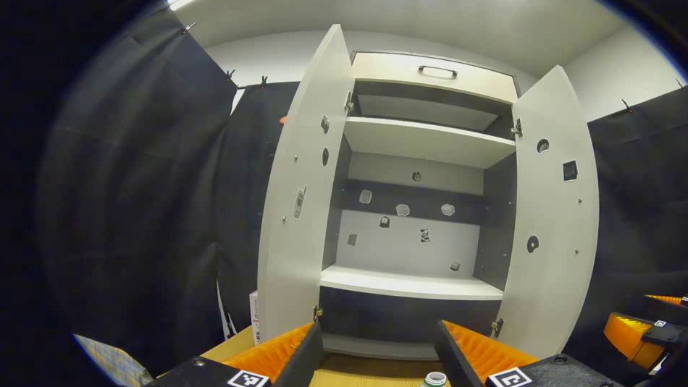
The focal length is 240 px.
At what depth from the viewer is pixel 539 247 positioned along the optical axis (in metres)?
0.332

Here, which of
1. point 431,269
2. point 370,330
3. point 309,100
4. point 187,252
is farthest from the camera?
point 187,252

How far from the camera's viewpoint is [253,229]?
1.064 meters

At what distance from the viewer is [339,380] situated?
44.3cm

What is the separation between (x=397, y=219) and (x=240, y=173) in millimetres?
810

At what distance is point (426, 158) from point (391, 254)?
411 mm

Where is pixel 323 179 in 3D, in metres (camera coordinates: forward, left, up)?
(0.481, 0.043, 0.033)

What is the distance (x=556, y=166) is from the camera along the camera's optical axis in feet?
1.021

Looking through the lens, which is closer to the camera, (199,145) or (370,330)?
(370,330)

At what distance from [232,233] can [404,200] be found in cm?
82.2

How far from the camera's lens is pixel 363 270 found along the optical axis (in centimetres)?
67.8

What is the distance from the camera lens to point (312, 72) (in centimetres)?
34.1

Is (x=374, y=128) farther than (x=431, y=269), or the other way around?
(x=431, y=269)

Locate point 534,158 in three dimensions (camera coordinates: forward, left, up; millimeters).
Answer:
(398, -431, 107)

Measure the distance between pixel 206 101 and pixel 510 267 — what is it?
4.668ft

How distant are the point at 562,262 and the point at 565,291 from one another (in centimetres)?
6.2

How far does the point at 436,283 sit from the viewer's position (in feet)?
1.846

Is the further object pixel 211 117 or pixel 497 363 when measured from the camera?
pixel 211 117

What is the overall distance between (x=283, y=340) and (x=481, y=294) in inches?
20.31

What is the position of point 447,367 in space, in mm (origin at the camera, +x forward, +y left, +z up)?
(84, -54, -110)

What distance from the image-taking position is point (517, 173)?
0.480 meters

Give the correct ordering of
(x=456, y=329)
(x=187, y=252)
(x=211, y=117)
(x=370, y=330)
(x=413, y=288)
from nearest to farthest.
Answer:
(x=456, y=329) → (x=413, y=288) → (x=370, y=330) → (x=187, y=252) → (x=211, y=117)

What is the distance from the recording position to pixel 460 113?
670 millimetres
